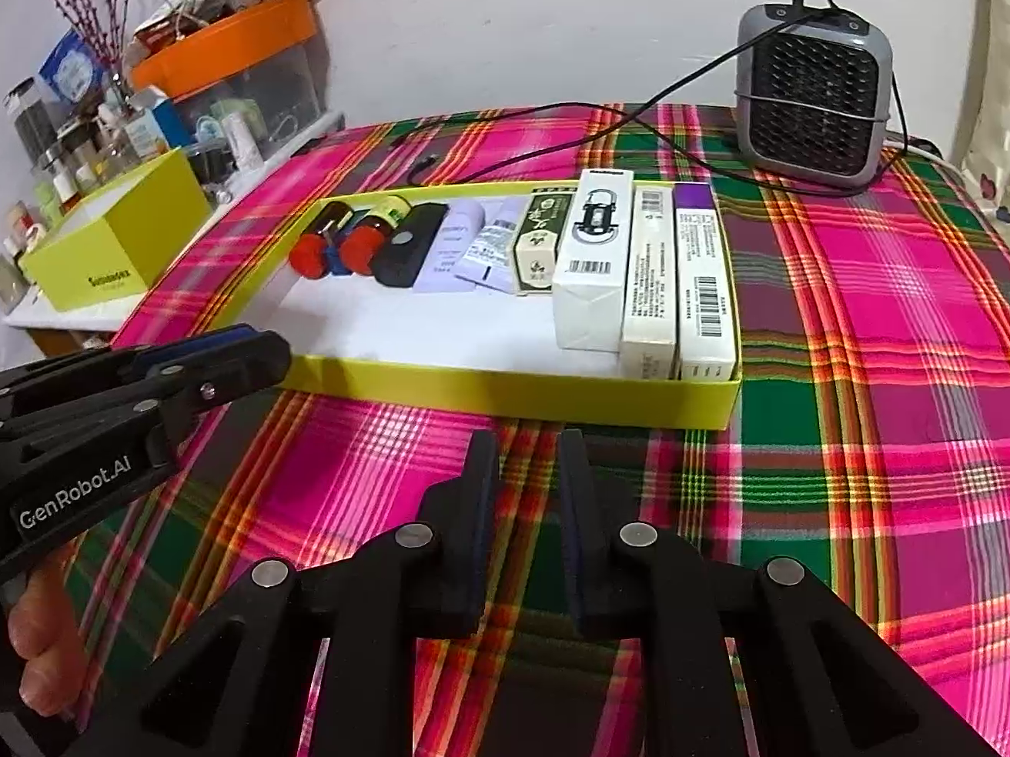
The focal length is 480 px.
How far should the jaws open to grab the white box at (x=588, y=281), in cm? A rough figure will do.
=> 3 centimetres
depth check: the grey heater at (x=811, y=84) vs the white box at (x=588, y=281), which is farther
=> the grey heater
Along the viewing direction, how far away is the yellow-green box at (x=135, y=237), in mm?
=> 349 millimetres
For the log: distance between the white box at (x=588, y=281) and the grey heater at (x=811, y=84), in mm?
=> 236 millimetres
